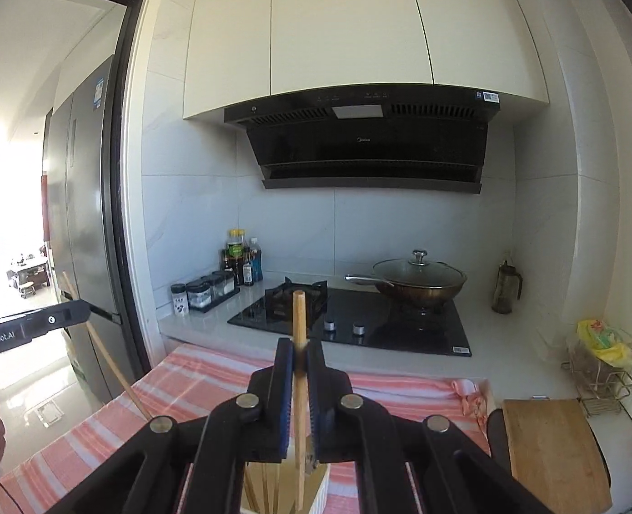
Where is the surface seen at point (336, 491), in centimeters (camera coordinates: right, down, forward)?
(4.2, 38.9, 34.6)

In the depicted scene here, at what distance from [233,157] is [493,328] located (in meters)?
1.31

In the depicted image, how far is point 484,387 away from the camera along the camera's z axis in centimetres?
52.7

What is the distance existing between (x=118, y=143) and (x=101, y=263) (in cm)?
46.8

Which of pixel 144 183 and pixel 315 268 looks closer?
pixel 144 183

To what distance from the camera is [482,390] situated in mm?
528

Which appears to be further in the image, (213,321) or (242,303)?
(242,303)

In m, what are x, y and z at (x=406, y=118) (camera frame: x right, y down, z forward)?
(0.308, -0.466, 0.825)

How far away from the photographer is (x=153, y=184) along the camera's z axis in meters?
0.81

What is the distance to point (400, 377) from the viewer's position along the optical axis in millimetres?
607

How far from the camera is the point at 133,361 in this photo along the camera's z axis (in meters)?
0.88

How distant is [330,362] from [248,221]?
874 mm

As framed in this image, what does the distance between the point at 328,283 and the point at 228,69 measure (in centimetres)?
97.1

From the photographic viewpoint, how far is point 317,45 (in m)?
0.70

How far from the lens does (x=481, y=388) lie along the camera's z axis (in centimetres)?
53.1

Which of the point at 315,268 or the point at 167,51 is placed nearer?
the point at 167,51

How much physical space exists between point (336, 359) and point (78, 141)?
1.31 m

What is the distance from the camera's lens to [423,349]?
0.70 m

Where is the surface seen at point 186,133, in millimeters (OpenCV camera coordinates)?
(-494, -490, 930)

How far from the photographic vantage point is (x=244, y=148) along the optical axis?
126.6 cm

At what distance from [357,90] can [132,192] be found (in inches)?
29.79
